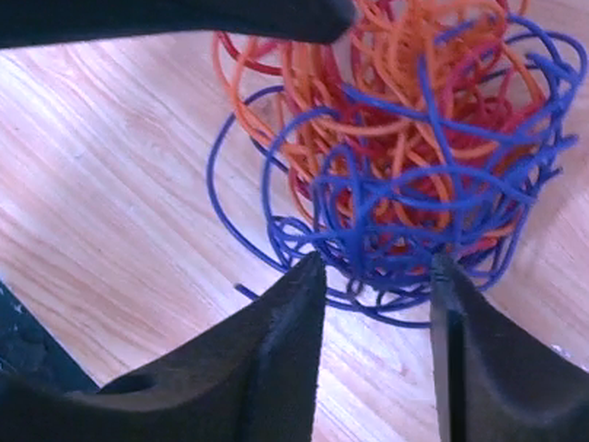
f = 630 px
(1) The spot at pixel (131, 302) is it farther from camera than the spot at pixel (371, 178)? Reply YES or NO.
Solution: YES
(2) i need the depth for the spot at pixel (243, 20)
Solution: 4.9 inches
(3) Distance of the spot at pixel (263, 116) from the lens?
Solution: 8.8 inches
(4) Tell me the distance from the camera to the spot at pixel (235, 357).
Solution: 3.5 inches
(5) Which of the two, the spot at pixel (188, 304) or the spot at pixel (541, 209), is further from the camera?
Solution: the spot at pixel (188, 304)
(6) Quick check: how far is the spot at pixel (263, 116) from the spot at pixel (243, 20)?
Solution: 3.9 inches
